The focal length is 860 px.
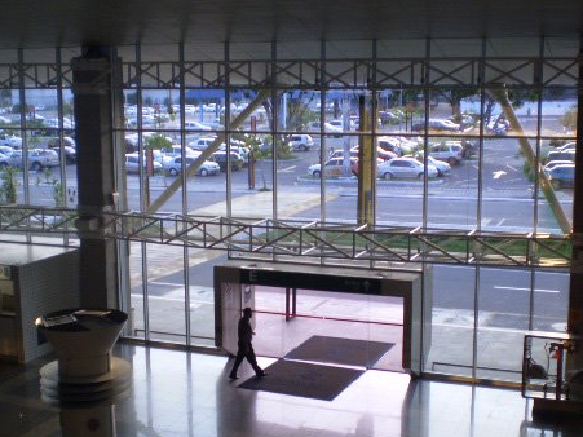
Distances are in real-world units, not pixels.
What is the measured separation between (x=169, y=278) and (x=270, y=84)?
512cm

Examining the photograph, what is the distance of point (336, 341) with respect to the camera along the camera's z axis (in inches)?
749

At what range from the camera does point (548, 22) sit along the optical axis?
12794 millimetres

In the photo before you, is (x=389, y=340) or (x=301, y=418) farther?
(x=389, y=340)

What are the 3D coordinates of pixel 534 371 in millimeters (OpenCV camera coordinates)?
(4291, 2704, 15099)

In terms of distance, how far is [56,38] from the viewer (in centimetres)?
1619

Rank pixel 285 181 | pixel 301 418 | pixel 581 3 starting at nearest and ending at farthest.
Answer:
1. pixel 581 3
2. pixel 301 418
3. pixel 285 181

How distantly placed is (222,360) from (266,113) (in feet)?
17.3

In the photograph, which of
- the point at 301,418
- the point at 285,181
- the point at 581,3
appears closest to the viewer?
the point at 581,3

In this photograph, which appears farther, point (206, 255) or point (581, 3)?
point (206, 255)

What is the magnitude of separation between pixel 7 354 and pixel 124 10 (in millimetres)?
9302

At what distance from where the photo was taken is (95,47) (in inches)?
715

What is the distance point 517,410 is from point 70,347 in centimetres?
887

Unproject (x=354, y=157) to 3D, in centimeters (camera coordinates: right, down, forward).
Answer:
(126, -122, 1722)

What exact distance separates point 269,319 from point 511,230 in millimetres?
6257

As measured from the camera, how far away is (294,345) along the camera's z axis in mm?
18840

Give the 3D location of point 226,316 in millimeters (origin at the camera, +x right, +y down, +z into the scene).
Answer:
(-1371, 2071, 18215)

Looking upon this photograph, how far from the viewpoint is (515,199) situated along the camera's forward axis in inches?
635

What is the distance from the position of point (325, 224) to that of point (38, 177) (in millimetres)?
7059

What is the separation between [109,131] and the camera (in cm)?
1888

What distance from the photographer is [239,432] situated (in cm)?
1406

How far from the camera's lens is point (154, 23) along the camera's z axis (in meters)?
13.7
